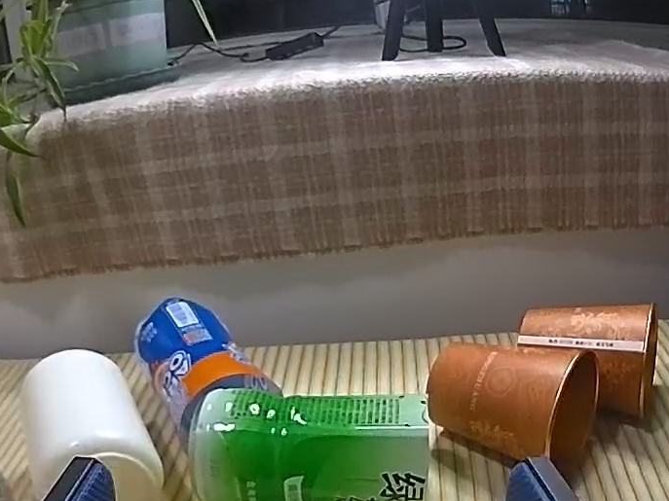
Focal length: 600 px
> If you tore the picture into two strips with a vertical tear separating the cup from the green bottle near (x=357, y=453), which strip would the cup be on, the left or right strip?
right
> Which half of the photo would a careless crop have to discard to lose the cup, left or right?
right
